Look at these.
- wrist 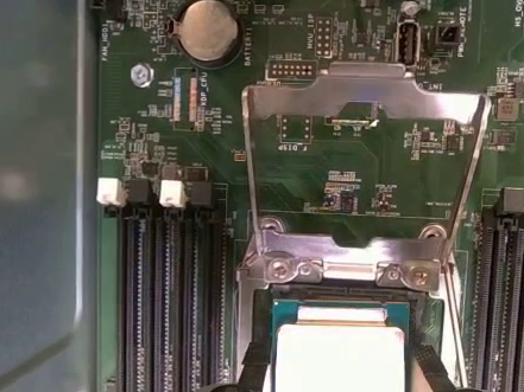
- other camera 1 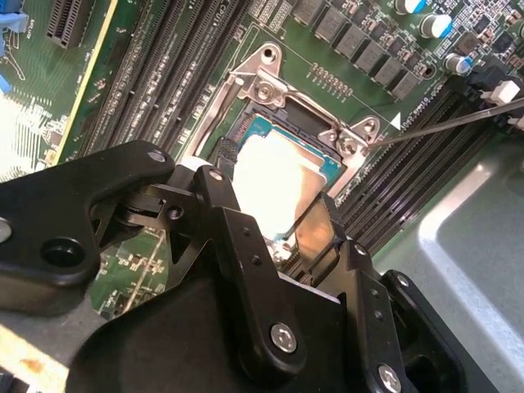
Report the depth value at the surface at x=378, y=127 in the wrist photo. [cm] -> 15.6 cm
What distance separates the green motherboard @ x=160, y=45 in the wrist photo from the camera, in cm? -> 16.6 cm
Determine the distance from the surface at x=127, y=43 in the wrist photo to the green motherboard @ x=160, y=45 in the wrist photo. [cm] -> 1.1 cm
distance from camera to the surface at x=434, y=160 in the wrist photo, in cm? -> 15.3 cm
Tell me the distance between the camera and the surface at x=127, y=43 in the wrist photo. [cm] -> 16.8 cm
